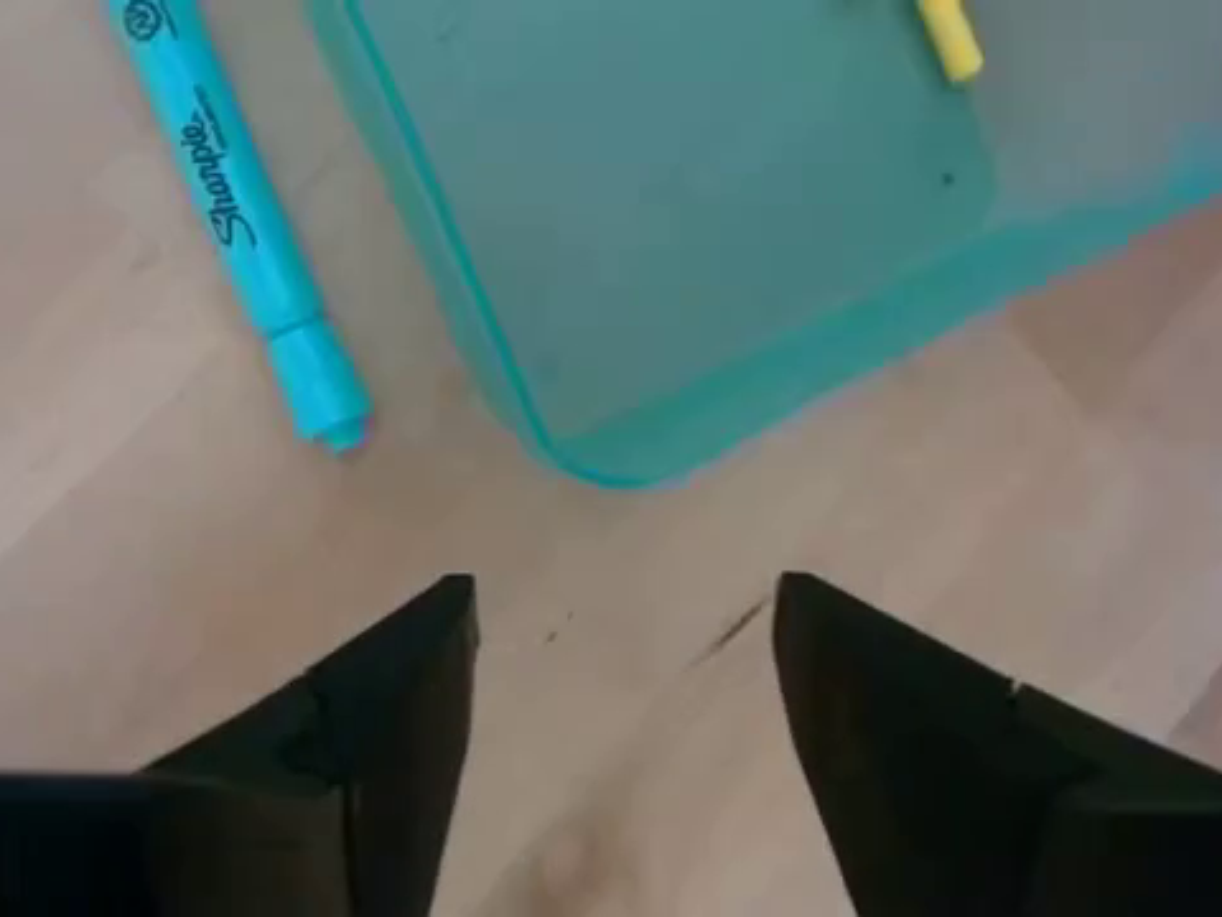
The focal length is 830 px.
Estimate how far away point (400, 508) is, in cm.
20.3
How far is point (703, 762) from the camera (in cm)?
22.3
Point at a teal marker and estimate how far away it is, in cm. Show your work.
Location: (243, 210)
Edge pixels: (209, 233), (279, 202)
Size in the image = √((279 − 209)² + (233 − 202)²) = 77 px
True size ≈ 1.7 cm
Depth = focal length × true size ÷ size in the image = 830 × 1.7 ÷ 77 = 18.3 cm
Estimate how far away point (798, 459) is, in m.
0.230
